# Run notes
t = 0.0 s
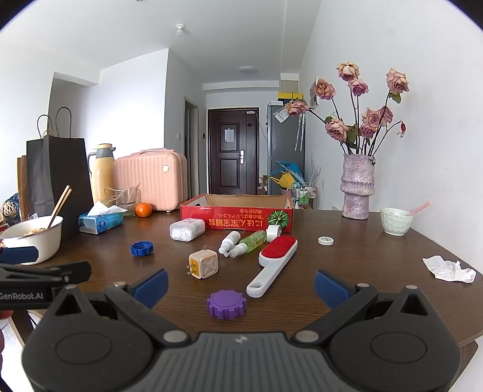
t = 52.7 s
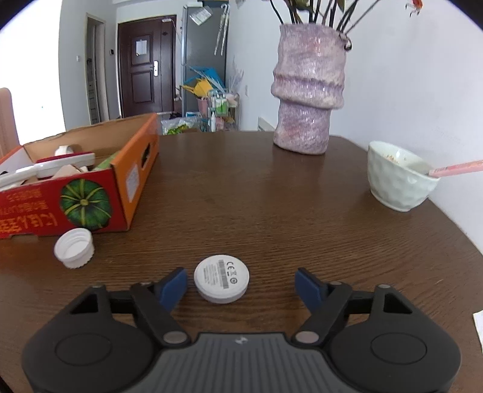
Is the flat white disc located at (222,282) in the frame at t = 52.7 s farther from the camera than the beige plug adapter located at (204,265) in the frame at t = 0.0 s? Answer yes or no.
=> No.
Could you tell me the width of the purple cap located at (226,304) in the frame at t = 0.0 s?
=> Roughly 5.3 cm.
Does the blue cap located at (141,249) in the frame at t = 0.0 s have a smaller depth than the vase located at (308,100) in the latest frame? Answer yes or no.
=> No.
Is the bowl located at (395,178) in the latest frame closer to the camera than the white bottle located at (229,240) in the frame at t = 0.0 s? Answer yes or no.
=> Yes.
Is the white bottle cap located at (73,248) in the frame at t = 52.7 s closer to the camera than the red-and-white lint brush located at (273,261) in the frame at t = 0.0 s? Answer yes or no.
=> Yes.
